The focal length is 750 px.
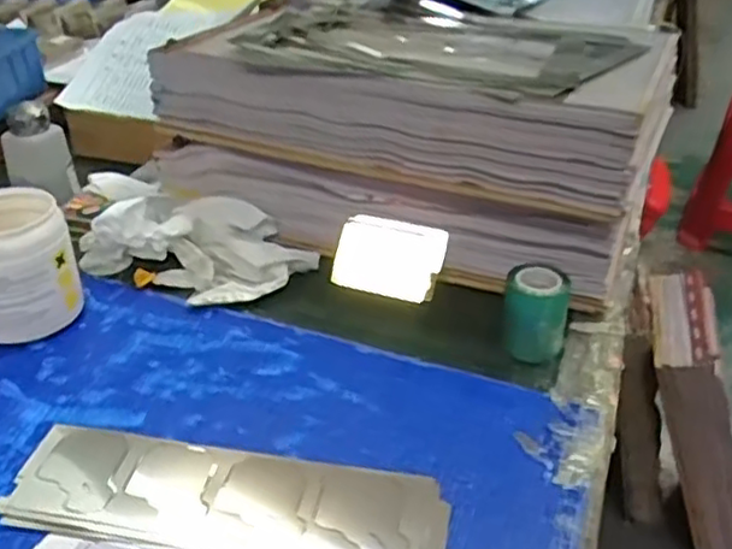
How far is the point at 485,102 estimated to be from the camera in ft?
1.964

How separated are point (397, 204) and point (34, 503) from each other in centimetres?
38.0

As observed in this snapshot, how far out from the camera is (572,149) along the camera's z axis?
0.577 metres

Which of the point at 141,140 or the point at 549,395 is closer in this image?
the point at 549,395

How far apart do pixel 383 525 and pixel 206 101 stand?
1.406 ft

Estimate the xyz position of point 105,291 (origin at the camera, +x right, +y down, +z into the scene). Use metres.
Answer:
(-0.242, 0.016, 0.686)

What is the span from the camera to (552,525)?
1.568 ft

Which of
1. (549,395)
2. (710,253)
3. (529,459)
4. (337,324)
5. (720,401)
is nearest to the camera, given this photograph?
(529,459)

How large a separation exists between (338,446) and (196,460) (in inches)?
3.85

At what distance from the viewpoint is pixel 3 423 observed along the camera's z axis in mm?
543

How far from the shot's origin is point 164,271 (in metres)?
0.700

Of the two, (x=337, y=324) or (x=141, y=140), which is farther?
(x=141, y=140)

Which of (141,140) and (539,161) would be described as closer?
(539,161)

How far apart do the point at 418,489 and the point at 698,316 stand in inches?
34.19

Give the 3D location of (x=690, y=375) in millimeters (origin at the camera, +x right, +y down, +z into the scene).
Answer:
(477, 147, 1131)

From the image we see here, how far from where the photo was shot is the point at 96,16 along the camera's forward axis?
106.0 cm

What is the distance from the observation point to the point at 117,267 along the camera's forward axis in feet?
2.348

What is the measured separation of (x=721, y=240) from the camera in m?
2.050

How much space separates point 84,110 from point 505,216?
0.546 m

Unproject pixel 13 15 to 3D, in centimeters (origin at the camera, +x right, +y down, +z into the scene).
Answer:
(-53.1, -39.1, 109.7)

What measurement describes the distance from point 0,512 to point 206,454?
0.133 meters

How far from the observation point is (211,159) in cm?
73.3

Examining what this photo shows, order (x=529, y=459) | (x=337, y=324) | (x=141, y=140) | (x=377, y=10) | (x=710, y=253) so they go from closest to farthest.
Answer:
(x=529, y=459) → (x=337, y=324) → (x=377, y=10) → (x=141, y=140) → (x=710, y=253)
